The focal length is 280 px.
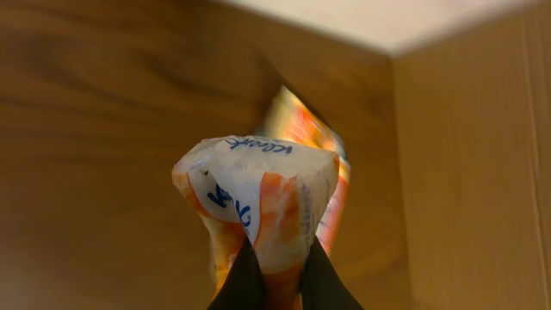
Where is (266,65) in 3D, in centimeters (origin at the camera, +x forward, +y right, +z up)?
(31.7, -0.7, 10.0)

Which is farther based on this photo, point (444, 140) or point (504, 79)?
point (444, 140)

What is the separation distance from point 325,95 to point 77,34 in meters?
0.272

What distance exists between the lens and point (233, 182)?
8.0 cm

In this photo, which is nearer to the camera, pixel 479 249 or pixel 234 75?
pixel 234 75

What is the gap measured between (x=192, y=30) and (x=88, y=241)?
0.664ft

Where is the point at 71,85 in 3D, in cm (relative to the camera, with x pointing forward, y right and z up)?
(20.6, -15.0, 5.1)

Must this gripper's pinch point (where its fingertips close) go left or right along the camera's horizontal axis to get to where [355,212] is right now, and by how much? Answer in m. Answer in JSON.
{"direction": "right", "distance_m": 0.117}

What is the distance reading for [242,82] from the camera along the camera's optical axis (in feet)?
0.972

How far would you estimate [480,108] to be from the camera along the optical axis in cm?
39.1

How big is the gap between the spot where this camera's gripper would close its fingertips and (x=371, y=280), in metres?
0.371

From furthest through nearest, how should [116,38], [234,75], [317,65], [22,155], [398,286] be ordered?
[398,286], [317,65], [234,75], [116,38], [22,155]

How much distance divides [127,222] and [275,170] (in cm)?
19.4

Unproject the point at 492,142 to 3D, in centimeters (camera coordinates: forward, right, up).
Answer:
(38.3, 30.3, 1.6)

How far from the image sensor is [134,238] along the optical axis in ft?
0.735

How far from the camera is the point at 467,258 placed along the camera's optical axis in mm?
406

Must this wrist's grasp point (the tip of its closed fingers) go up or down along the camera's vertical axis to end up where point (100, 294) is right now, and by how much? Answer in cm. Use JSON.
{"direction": "down", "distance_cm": 7.0}

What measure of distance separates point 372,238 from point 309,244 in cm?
37.5

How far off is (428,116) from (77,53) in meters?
0.458

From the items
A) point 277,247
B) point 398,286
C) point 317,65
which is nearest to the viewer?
point 277,247

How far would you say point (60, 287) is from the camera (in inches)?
7.63

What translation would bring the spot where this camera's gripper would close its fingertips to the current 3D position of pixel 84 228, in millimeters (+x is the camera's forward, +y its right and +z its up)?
(110, -139, -21)

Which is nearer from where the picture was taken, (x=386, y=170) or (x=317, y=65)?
(x=317, y=65)

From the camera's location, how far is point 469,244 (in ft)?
1.327

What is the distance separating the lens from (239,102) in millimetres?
292

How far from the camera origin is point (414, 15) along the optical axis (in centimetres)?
38.5

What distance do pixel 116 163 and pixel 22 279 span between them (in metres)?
0.094
